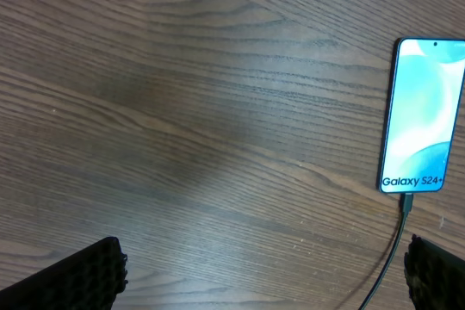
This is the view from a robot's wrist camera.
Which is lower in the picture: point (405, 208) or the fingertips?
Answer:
the fingertips
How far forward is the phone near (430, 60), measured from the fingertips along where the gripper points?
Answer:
212 millimeters
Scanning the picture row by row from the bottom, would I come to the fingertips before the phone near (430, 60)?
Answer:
yes
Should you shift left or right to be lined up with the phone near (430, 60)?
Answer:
right
